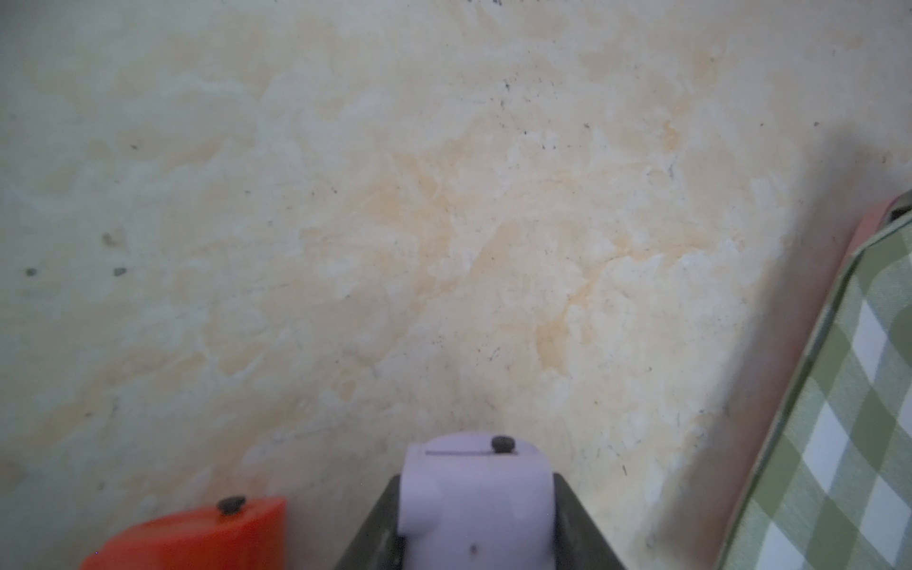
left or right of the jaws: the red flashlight left
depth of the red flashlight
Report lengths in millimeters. 76 millimetres
